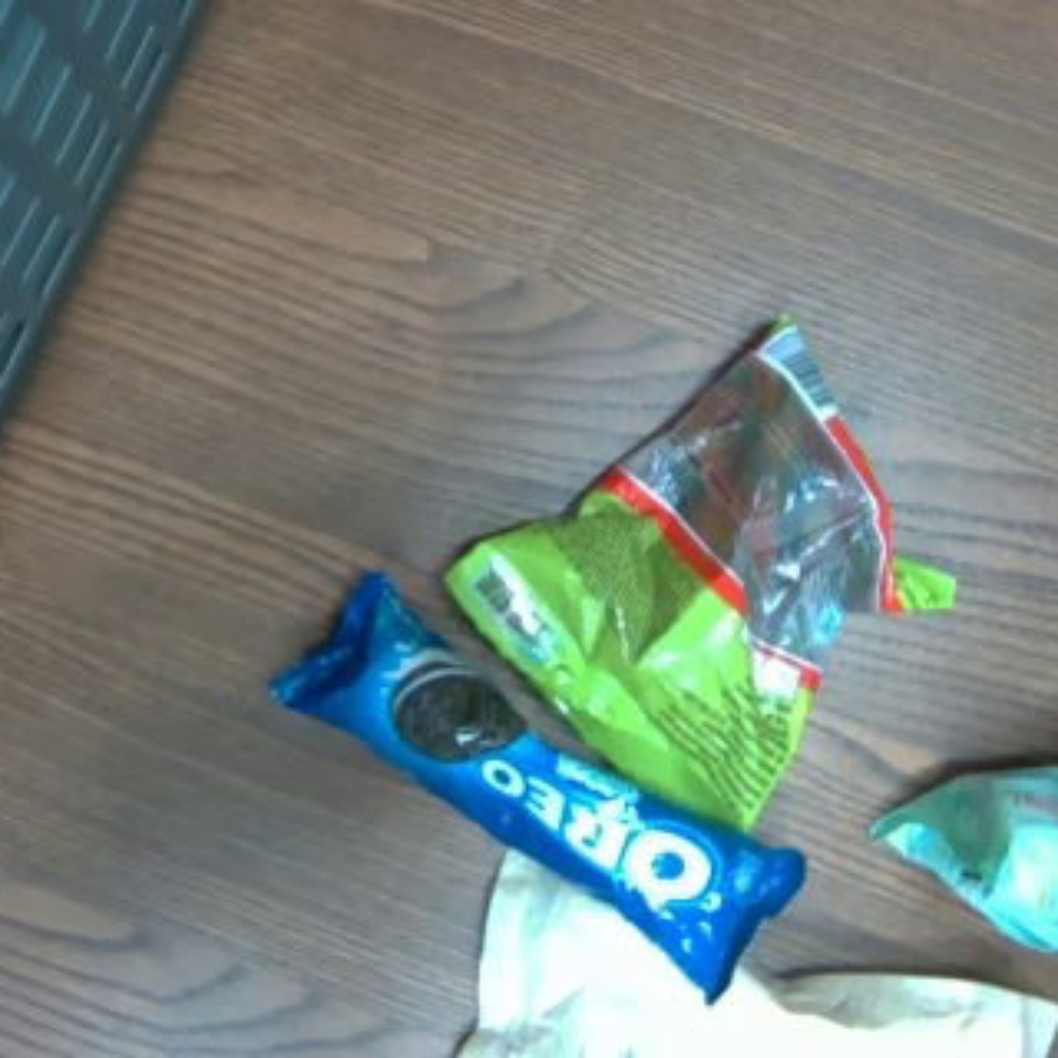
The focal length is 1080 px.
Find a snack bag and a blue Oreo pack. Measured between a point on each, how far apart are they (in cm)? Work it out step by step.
Snack bag: pixel (659, 600), depth ≈ 37.7 cm
Blue Oreo pack: pixel (669, 864), depth ≈ 36.8 cm
Gap across the image ≈ 9.0 cm
Depth gap = 37.7 − 36.8 = 0.9 cm
Distance = √(gap across the image² + depth gap²) = √(9.0² + 0.9²) = 9.0 cm
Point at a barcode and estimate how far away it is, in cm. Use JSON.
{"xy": [785, 352], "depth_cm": 39.6}
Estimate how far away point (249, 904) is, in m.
0.404
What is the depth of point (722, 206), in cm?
43.4
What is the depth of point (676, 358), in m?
0.427
